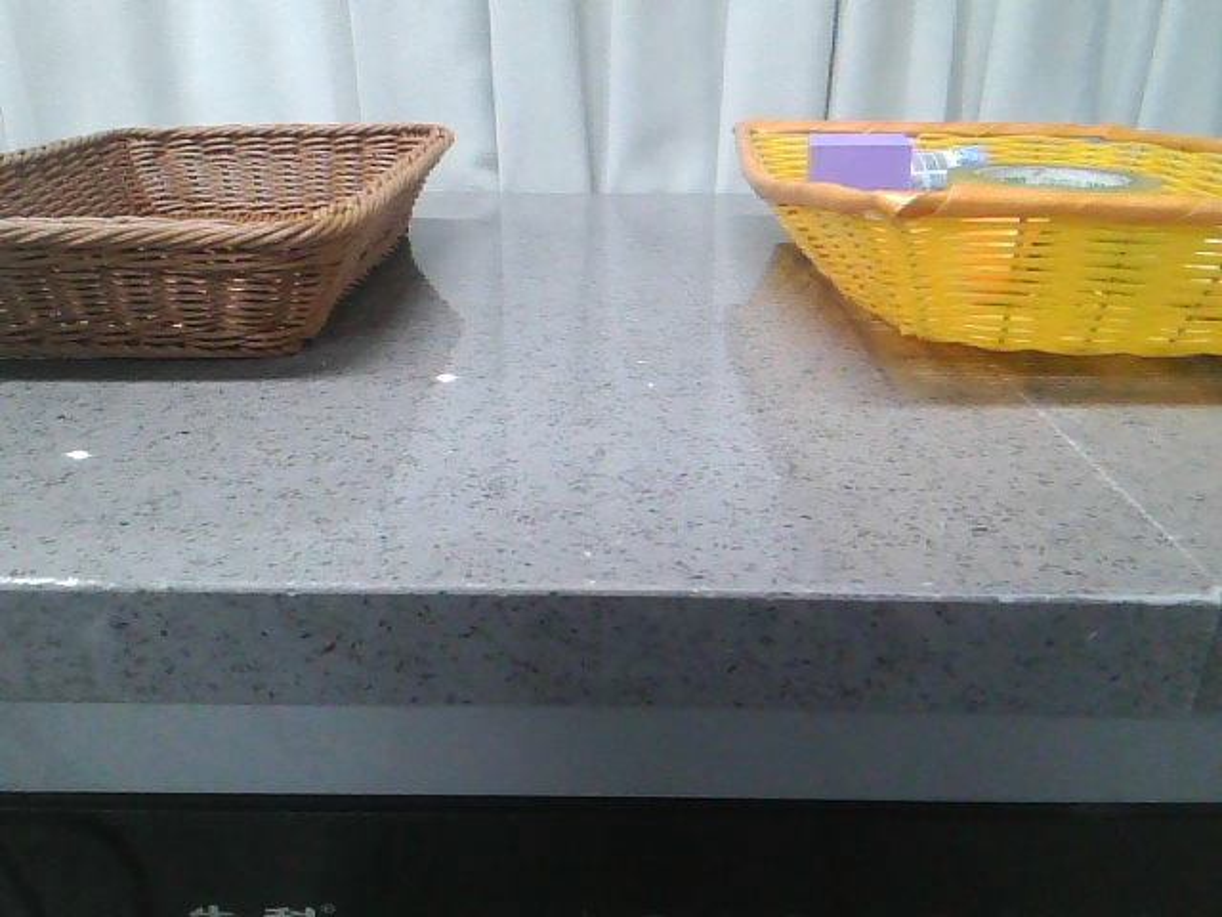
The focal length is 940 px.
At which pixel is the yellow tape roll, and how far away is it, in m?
(1028, 176), 0.574 m
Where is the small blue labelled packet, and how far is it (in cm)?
(927, 170), 64.0 cm
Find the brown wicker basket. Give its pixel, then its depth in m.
(132, 239), 0.359 m
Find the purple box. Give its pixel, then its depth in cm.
(863, 159), 56.8 cm
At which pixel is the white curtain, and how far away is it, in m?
(533, 96), 0.797 m
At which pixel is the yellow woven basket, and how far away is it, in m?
(1137, 268), 0.340 m
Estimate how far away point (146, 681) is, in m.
0.264
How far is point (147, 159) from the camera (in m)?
0.659
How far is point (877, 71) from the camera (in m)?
0.797
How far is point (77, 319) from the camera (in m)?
0.396
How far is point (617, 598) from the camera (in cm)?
25.2
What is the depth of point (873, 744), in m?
0.293
